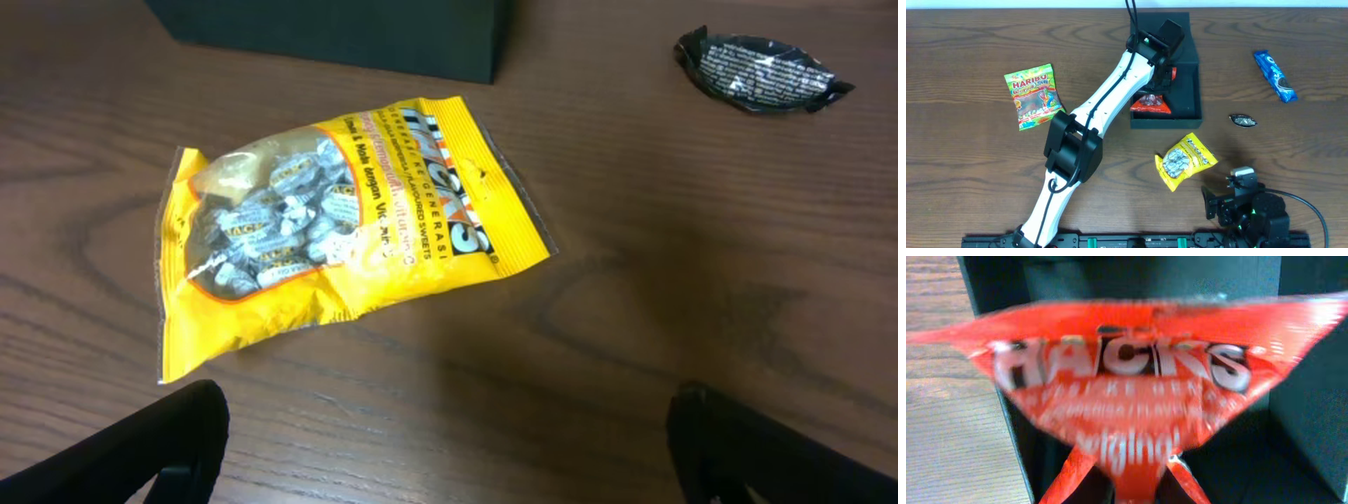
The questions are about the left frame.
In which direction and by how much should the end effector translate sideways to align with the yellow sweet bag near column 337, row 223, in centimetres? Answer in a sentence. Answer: The lateral offset of the yellow sweet bag near column 337, row 223 from the gripper fingertips is 4.5 centimetres to the left.
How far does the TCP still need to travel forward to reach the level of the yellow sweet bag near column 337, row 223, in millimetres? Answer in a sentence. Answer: Counting only the direction the gripper points, the yellow sweet bag near column 337, row 223 is ahead of the jaw tips by 105 millimetres.
